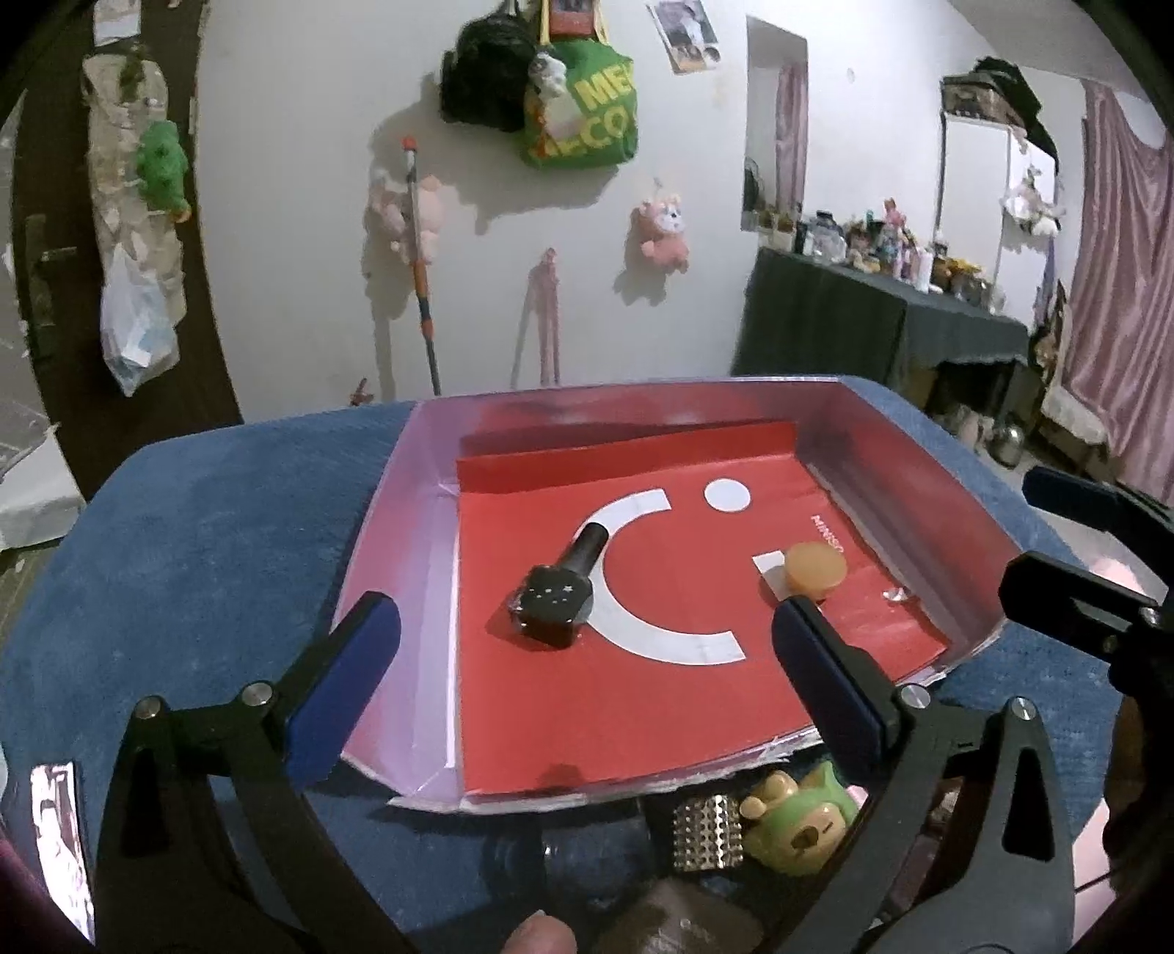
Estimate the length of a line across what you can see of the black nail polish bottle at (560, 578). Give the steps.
Real size ≈ 3.2 cm
Endpoints: (539, 565), (593, 598)
Apparent size = sqrt((593 - 539)^2 + (598 - 565)^2) = 63 px
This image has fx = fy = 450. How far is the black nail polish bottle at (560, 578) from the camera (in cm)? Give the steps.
Distance = focal length * real size / apparent size = 450 * 3.2 / 63 = 22.9 cm
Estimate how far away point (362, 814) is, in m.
0.129
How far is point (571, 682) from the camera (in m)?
0.191
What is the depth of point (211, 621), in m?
0.196
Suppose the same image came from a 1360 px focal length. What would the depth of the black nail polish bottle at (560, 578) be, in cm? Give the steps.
Distance = focal length * real size / apparent size = 1360 * 3.2 / 63 = 69.1 cm
